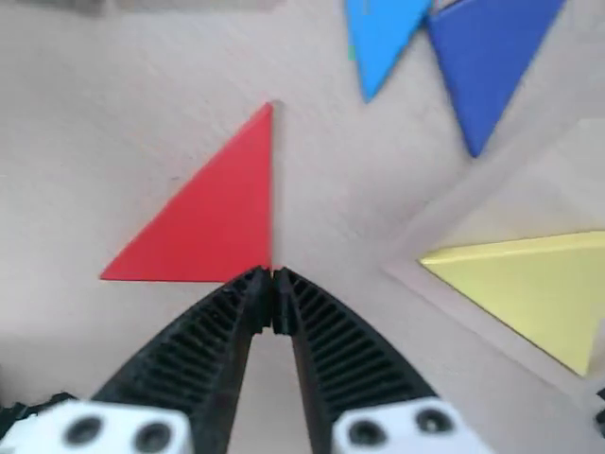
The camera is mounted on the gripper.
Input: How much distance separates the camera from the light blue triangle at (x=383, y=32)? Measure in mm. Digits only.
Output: 131
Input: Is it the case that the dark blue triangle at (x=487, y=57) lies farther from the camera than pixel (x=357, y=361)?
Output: Yes.
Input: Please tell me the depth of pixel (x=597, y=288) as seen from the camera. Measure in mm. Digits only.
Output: 173
